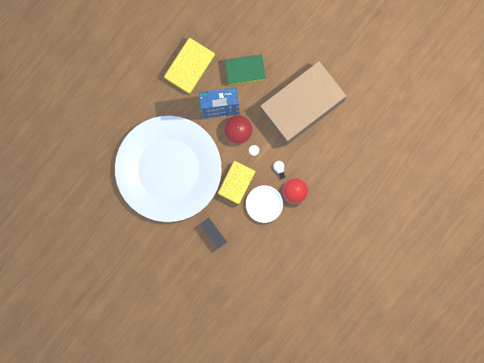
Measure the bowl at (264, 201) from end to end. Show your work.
Real size ≈ 8.7 cm
Edges: (264, 185), (264, 222)
Size in pixels = 222 - 185 = 37 px
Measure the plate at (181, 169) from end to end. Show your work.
Real size ≈ 24.9 cm
Edges: (115, 169), (221, 169)
Size in pixels = 221 - 115 = 106 px
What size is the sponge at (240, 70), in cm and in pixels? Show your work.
Real size ≈ 8.5 cm
Edges: (227, 72), (263, 67)
Size in pixels = √((263 - 227)² + (72 - 67)²) = 36 px
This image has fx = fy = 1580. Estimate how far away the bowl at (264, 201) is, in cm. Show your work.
Distance from the camera = focal length × real size / size in pixels = 1580 × 8.7 / 37 = 371.5 cm
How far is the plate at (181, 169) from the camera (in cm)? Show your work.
Distance from the camera = focal length × real size / size in pixels = 1580 × 24.9 / 106 = 371.2 cm
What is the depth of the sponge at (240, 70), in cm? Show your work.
Distance from the camera = focal length × real size / size in pixels = 1580 × 8.5 / 36 = 373.1 cm
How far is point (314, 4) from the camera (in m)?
3.75
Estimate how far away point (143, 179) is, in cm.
371.8
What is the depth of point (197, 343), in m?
3.69
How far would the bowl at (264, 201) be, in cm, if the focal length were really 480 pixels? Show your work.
Distance from the camera = focal length × real size / size in pixels = 480 × 8.7 / 37 = 112.9 cm
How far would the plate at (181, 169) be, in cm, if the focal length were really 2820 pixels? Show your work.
Distance from the camera = focal length × real size / size in pixels = 2820 × 24.9 / 106 = 662.4 cm
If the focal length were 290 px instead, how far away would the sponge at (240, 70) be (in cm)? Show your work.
Distance from the camera = focal length × real size / size in pixels = 290 × 8.5 / 36 = 68.5 cm
